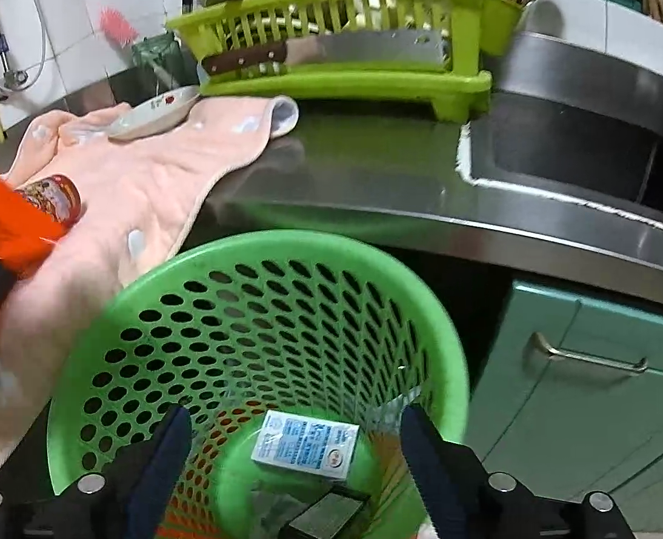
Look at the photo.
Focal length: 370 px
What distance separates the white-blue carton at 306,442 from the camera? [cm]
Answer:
~36.5 centimeters
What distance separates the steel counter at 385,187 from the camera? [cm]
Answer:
~29.8 centimeters
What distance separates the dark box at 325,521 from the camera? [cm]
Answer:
~26.4 centimeters
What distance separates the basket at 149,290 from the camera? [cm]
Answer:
~27.9 centimeters
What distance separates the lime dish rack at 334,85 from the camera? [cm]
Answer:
~41.2 centimeters
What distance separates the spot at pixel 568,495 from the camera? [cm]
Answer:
~46.1 centimeters
